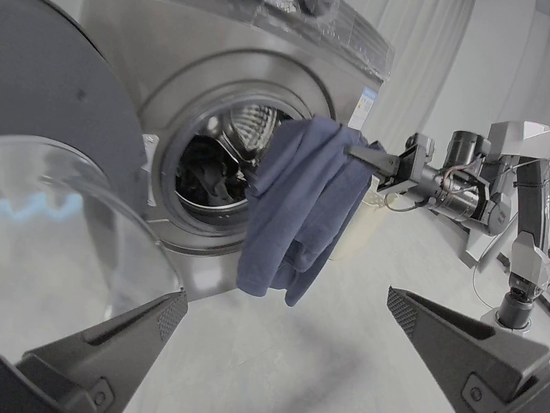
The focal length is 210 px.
Input: From this view, does the blue cloth at (306, 192) appear narrower than 3 inches?
Output: no
Input: The washing machine at (224, 43) is the goal: which vertical direction on screen gets the blue cloth at (306, 192) there?
Output: up
